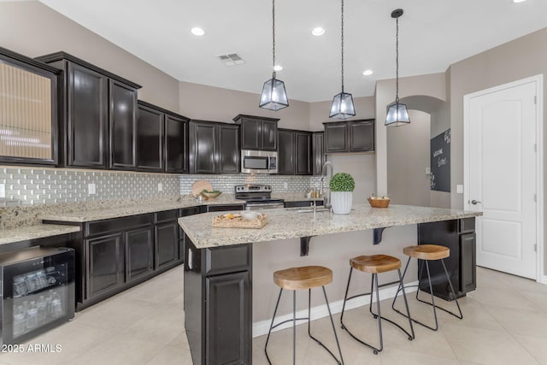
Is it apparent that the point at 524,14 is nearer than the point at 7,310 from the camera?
No

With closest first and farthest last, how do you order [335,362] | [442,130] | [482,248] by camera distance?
[335,362] → [482,248] → [442,130]

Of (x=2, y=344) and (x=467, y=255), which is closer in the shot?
(x=2, y=344)

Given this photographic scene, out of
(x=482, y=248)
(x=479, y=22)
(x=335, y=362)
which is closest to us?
(x=335, y=362)

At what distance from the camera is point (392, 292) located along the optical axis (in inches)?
114

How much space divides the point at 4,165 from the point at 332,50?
154 inches

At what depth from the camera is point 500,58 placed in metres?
3.74

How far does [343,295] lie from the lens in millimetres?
2586

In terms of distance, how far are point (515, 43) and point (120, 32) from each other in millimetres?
5080

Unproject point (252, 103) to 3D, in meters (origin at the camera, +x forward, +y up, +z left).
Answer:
(5.68, 1.63, 0.43)

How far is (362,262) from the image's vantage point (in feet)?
6.87

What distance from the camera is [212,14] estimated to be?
3070 millimetres

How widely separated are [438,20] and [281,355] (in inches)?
152

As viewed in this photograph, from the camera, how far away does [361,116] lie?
5855 mm

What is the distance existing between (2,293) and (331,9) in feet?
12.8

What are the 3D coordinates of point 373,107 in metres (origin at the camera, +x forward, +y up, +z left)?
(5.78, 1.59, -2.12)

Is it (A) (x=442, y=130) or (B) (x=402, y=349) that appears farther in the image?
(A) (x=442, y=130)

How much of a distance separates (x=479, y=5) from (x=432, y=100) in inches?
78.8

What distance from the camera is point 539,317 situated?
2494 millimetres

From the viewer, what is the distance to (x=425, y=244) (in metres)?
2.79

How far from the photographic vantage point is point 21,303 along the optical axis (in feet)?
7.04

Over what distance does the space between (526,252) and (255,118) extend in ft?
14.7

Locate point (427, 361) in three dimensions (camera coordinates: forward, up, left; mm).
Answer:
(1880, -1227, -1060)
